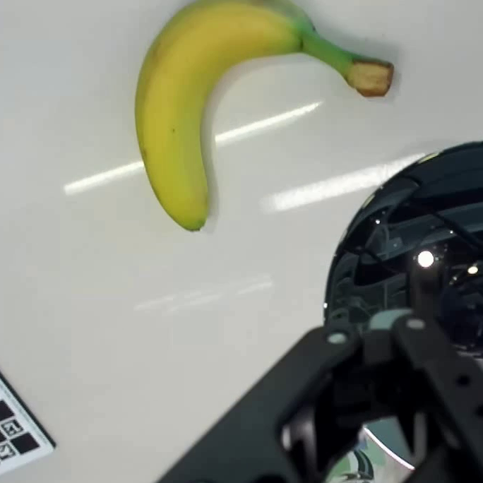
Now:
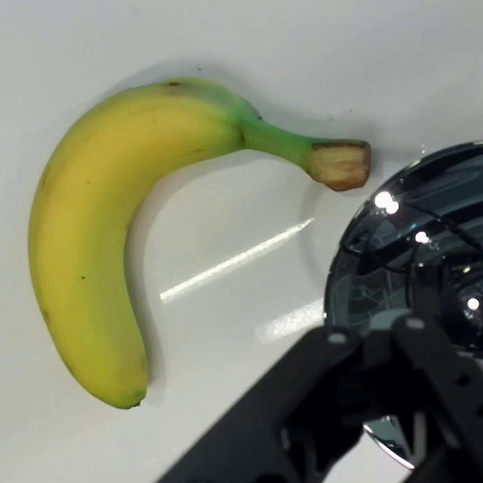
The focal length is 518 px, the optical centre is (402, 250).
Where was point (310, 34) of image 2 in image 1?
out of view
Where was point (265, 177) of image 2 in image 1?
[312, 76]
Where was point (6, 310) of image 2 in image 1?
[102, 144]
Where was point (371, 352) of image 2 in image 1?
on the gripper
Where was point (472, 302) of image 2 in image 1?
moved
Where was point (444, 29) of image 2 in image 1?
out of view
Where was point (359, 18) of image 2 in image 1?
out of view
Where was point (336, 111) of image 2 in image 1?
[372, 34]
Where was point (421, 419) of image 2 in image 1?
on the gripper
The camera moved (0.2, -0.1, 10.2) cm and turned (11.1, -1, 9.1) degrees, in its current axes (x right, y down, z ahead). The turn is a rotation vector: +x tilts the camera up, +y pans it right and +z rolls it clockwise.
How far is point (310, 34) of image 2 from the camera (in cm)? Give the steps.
Same point in image 1: out of view, so can't triangulate
Estimated depth ≈ 23.7 cm
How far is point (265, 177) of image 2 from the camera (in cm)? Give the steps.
Same point in image 1: (312, 76)
Lens distortion: small
Without the rotation = (312, 76) rotated by (-11.1, 1, -9.1) degrees = (307, 197)
Parallax in x = 307 - 265 = 42 px
Pixels from centre = 307 - 402 = -95 px
Depth = (focal length · move right - pixels from centre · move ahead) / parallax = (518 · 0.2 - (-95) · 10.2) / 42 = (103.6 - (-969)) / 42 = 1072.6 / 42 = 25.5 cm
